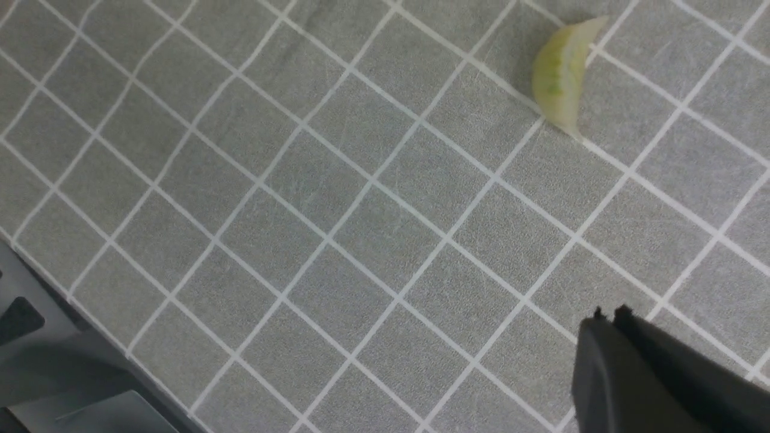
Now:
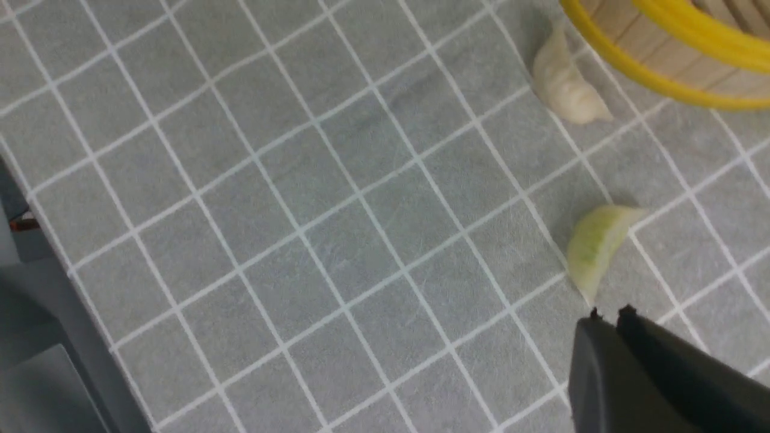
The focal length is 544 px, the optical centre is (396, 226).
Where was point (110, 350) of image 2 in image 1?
[127, 356]
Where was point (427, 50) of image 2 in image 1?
out of view
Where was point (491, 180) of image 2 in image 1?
[429, 56]
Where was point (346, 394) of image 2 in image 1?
[357, 324]
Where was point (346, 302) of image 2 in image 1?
[327, 232]
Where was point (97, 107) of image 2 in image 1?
[45, 141]
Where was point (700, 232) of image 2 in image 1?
[674, 18]
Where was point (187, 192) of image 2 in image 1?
[146, 186]
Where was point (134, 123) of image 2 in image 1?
[80, 143]
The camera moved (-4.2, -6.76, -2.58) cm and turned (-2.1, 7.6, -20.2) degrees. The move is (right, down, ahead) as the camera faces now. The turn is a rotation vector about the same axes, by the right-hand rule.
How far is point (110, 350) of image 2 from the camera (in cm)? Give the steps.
Match in image 1: (127, 356)
Lens distortion: small
Without the rotation = (127, 356) rotated by (2.1, -7.6, 20.2) degrees = (5, 224)
Shift in y = 224 - 350 = -126 px
Pixels from centre = 224 - 226 = -2 px
Depth = (focal length * move down - pixels from centre * move ahead) / shift = (544 * (-6.76) - (-2) * (-2.58)) / (-126) = (-3677.44 - 5.16) / (-126) = -3682.6 / (-126) = 29.2 cm
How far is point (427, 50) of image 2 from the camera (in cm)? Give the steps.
Match in image 1: out of view, so can't triangulate
Depth ≈ 31.3 cm
